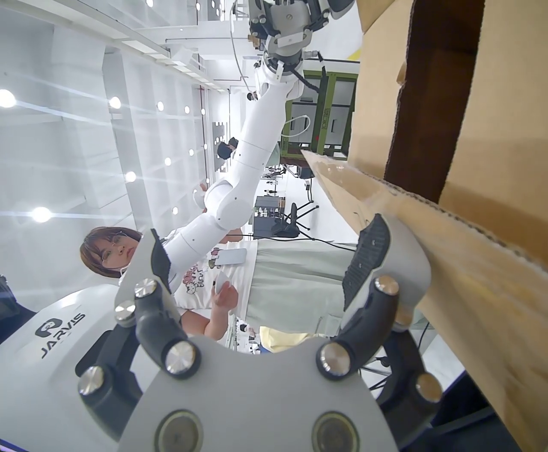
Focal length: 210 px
From where the camera sits, does the spot at <87, 73> lie nearer than the spot at <274, 8>?
[A] Yes
[B] No
B
Can you tell how far the spot at <125, 152> is from the camera?
[A] 160.5 inches
[B] 295.4 inches
[C] 87.2 inches
A
At what distance from the camera does the spot at <138, 87> appear?
[A] 312.1 inches
[B] 599.7 inches
[C] 162.5 inches
[D] 84.6 inches
C
Let me know the depth of the spot at <247, 278>.
[A] 16.0 inches
[B] 45.4 inches
[C] 27.0 inches
[D] 9.5 inches
C
Is the spot at <363, 346> further away from the camera than the spot at <99, 295>?
[A] Yes
[B] No
B
